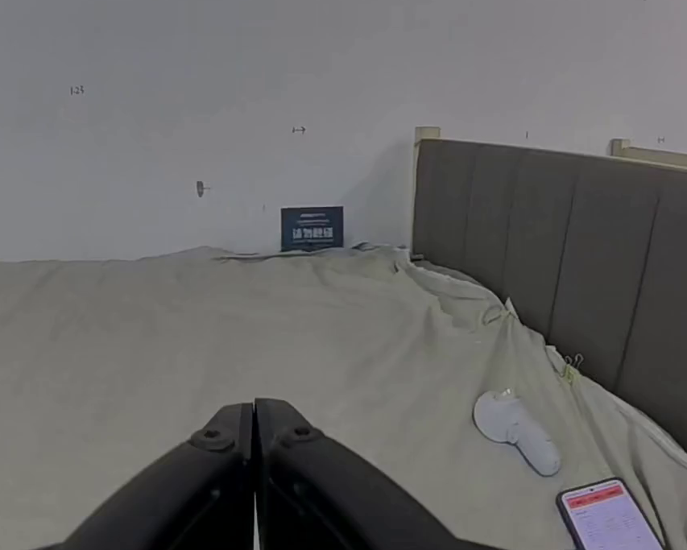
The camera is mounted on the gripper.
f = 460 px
Of the spot at pixel (53, 113) and the spot at pixel (89, 361), the more distant from the viewpoint is the spot at pixel (53, 113).
Looking through the camera, the spot at pixel (205, 465) is about 79 mm away.
The vector from the spot at pixel (106, 338) to the spot at pixel (205, 465) has a length of 689 mm.
Between the spot at pixel (237, 310) and the spot at pixel (523, 407), the object deeper in the scene is the spot at pixel (237, 310).
In camera coordinates, the spot at pixel (133, 241) has a depth of 1157 mm.
Looking through the camera, the spot at pixel (106, 338) is about 667 mm away.
